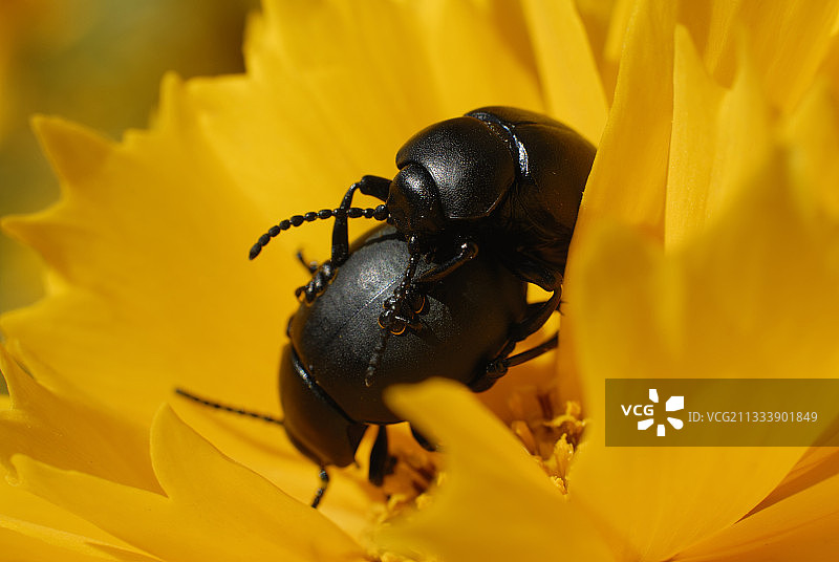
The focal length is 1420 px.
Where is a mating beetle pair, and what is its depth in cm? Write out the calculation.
Pixel: (432, 274)
Endpoints: (294, 440), (558, 123)
Span in pixels = √((558 - 294)² + (440 - 123)²) = 413 px
Physical span ≈ 1.5 cm
Distance = focal length · physical span / span in pixels = 1420 · 1.5 / 413 = 5.2 cm
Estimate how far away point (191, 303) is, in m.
0.06
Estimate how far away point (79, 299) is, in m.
0.06
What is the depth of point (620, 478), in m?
0.04
